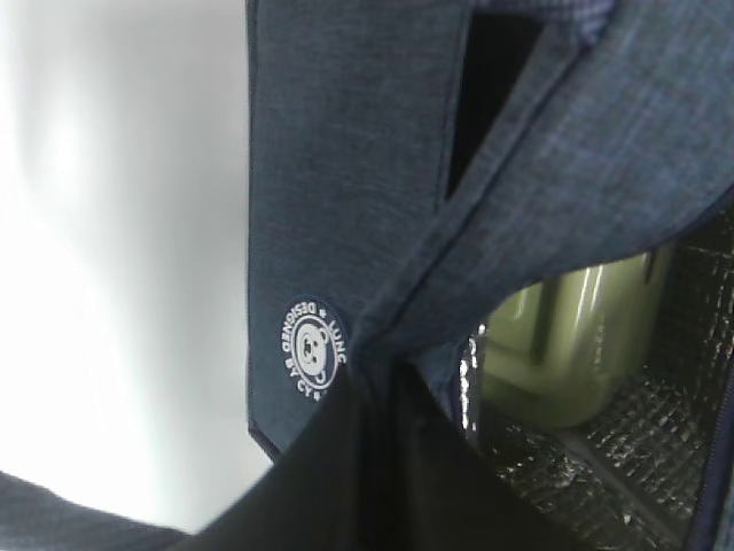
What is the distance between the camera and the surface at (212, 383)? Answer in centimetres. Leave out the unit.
27.4
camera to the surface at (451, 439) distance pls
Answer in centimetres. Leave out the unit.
8.8
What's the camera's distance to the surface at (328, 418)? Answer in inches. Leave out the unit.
3.7
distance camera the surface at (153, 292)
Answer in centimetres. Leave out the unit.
25.3
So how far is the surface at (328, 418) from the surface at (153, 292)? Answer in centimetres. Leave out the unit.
18.3
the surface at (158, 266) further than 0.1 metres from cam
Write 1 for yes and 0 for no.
1
